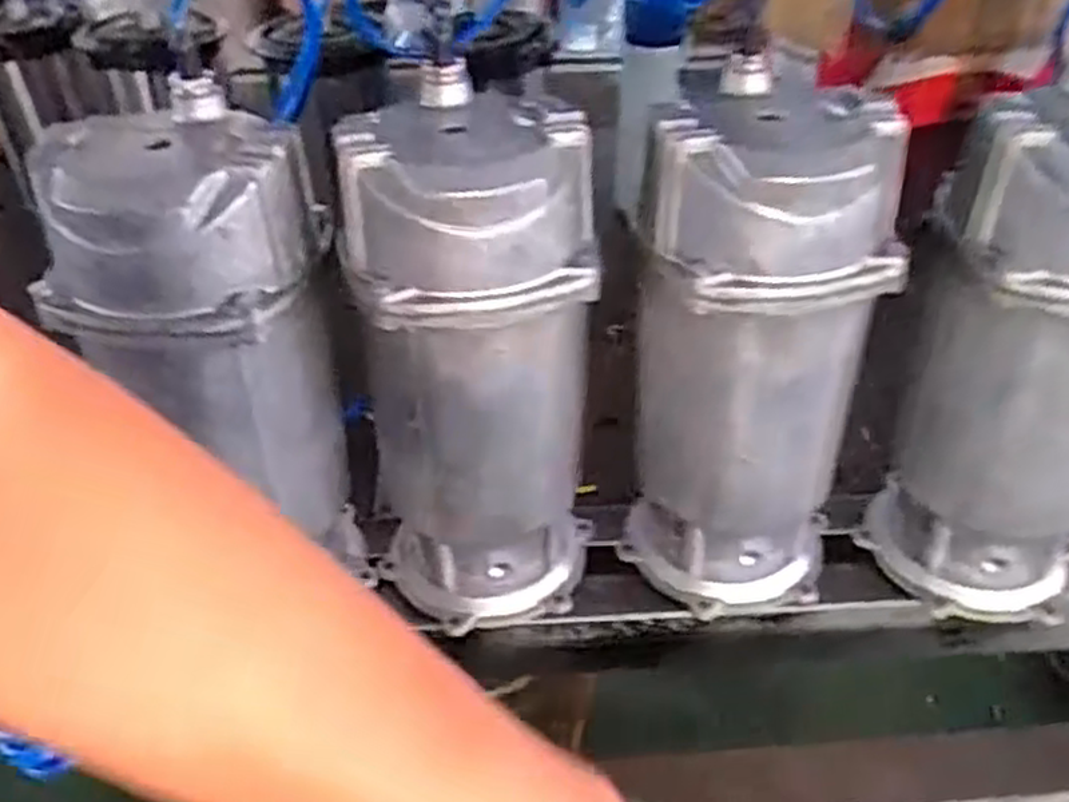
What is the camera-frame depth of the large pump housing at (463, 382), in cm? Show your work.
Edge pixels: (452, 59), (489, 626)
Real size across the view ≈ 32.1 cm
Size in pixels = √((489 − 452)² + (626 − 59)²) = 568 px
Focal length ≈ 940 px
Depth = focal length × real size ÷ size in pixels = 940 × 32.1 ÷ 568 = 53.1 cm
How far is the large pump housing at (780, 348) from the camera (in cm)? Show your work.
Edge pixels: (780, 82), (754, 608)
Real size across the view ≈ 30.1 cm
Size in pixels = √((780 − 754)² + (608 − 82)²) = 527 px
Depth = focal length × real size ÷ size in pixels = 940 × 30.1 ÷ 527 = 53.7 cm
